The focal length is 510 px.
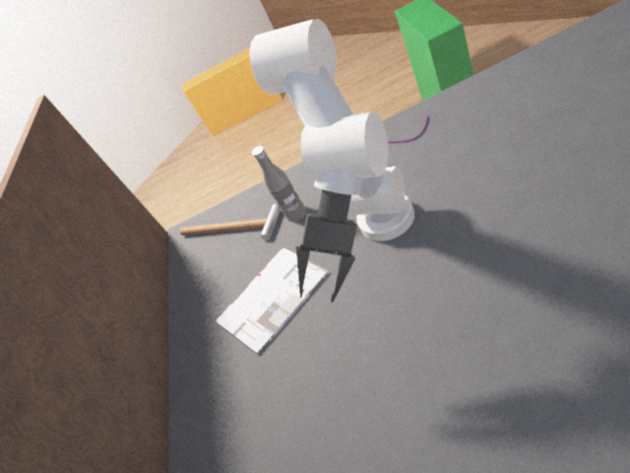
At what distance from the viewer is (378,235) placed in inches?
46.99

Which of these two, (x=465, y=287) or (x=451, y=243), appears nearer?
(x=465, y=287)

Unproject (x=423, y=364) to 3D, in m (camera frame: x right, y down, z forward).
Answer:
(0.205, 0.240, 0.962)

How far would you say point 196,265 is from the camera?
1.435m

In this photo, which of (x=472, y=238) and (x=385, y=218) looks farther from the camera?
(x=385, y=218)

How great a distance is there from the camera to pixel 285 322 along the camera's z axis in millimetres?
1163

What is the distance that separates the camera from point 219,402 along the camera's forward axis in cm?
109.3

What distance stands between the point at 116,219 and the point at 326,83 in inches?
30.38

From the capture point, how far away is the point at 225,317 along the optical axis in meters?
1.239

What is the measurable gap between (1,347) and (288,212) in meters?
0.747

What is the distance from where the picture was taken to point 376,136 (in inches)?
32.42

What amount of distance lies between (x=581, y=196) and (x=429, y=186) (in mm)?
340

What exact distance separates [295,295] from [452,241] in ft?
1.233

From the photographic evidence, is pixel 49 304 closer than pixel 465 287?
Yes

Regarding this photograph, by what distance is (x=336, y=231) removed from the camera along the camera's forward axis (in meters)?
0.868

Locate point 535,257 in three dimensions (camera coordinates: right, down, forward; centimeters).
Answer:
(43.9, 4.2, 101.7)

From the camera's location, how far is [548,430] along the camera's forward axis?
2.636ft

